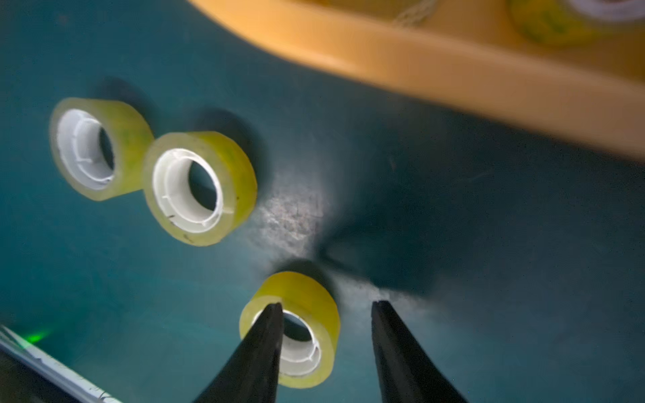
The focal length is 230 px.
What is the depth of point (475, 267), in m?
0.097
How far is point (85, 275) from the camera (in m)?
0.159
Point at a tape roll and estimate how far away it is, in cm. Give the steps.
Position in the image: (79, 116)
Edge pixels: (96, 200), (104, 100)
Apparent span = √((104 − 96)² + (200 − 100)²) = 100 px
Real span ≈ 4.7 cm
Distance from the camera = focal length × real span ÷ apparent span = 230 × 4.7 ÷ 100 = 10.8 cm
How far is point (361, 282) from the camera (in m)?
0.111
